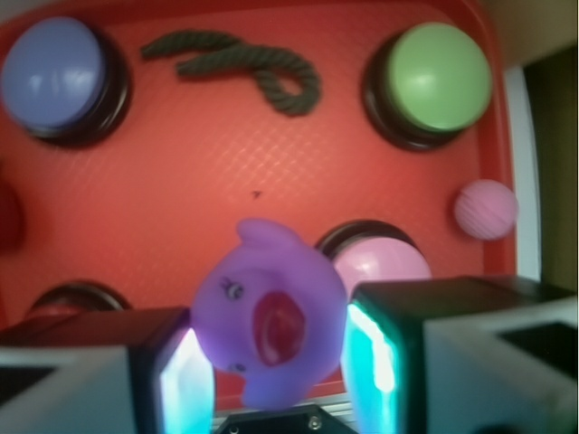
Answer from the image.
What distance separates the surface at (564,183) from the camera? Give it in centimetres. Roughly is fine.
Depth: 22cm.
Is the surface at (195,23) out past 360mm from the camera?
No.
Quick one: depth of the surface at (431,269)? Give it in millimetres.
The surface at (431,269) sits about 228mm away.
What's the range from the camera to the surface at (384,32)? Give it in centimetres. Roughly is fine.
I'd say 22cm.
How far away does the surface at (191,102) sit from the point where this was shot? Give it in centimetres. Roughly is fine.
21cm, roughly.
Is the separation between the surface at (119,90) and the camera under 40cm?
Yes.
